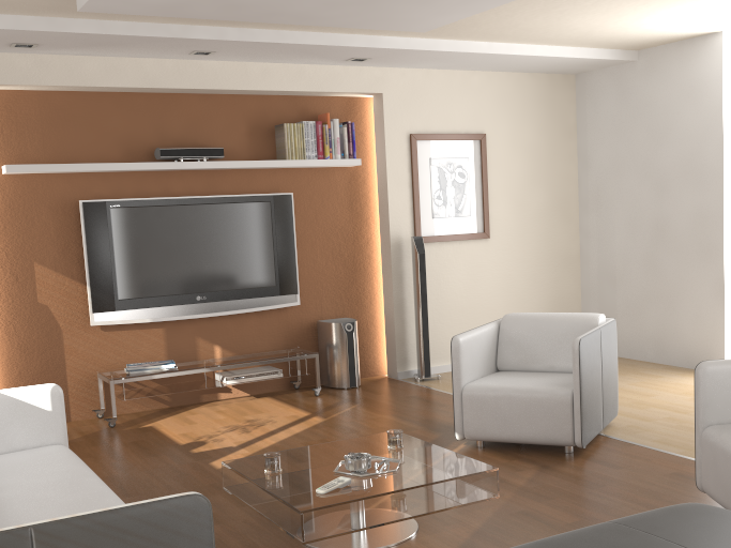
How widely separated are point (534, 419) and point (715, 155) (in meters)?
3.13

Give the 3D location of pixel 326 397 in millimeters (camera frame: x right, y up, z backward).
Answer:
(-290, -938, -7191)

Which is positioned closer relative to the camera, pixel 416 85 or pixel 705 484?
pixel 705 484

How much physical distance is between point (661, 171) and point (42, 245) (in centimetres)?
477

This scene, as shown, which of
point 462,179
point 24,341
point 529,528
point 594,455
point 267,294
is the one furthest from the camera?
point 462,179

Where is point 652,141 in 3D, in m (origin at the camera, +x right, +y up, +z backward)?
(2.35, 1.08, -7.71)

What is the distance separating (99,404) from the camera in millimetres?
6960

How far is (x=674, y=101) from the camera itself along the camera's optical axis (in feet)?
24.5

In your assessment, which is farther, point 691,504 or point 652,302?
point 652,302

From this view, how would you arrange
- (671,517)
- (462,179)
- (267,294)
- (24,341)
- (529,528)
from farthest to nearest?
(462,179)
(267,294)
(24,341)
(529,528)
(671,517)

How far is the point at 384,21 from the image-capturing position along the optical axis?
579cm

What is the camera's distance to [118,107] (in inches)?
274

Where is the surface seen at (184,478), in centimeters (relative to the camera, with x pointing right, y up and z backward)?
(-98, -111, -517)

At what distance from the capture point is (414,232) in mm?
7810

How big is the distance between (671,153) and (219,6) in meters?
3.99

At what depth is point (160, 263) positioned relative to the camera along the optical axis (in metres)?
7.04

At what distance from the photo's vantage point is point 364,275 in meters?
7.90

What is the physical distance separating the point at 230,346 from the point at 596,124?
3707 mm

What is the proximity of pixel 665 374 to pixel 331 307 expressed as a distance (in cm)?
273

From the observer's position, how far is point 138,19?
5893 mm

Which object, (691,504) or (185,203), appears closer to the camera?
(691,504)

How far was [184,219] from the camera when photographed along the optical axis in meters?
7.11

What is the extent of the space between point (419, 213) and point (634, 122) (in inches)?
77.4
